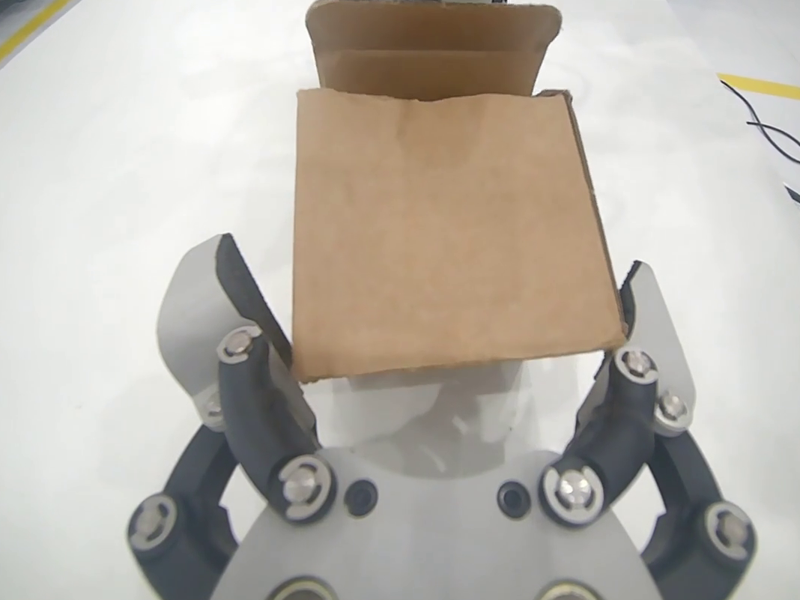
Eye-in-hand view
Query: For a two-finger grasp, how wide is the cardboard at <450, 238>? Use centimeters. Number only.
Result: 8.9
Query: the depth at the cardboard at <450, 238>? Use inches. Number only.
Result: 3.9
